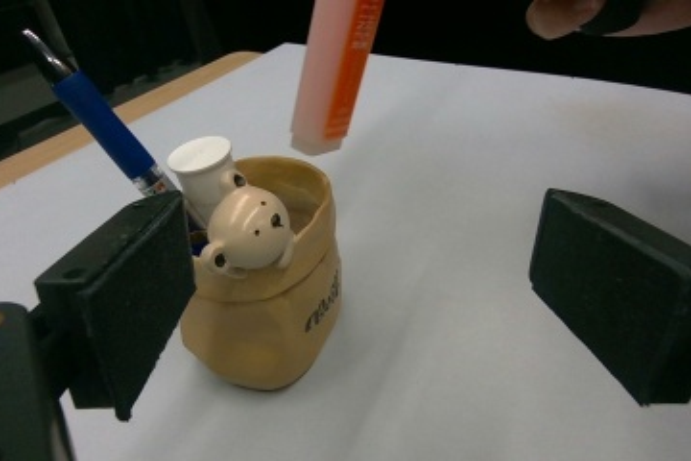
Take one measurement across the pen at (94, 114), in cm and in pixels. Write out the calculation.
Physical size ≈ 1.0 cm
Opposite edges: (83, 124), (106, 104)
Apparent size = √((106 - 83)² + (124 - 104)²) = 30 px
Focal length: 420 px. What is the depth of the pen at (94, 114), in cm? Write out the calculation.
Distance = focal length · physical size / apparent size = 420 · 1.0 / 30 = 14.0 cm
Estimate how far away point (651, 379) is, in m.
0.070
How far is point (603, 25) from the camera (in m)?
0.188
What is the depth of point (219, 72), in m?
0.578
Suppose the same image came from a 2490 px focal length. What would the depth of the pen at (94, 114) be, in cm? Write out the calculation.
Distance = focal length · physical size / apparent size = 2490 · 1.0 / 30 = 83.0 cm
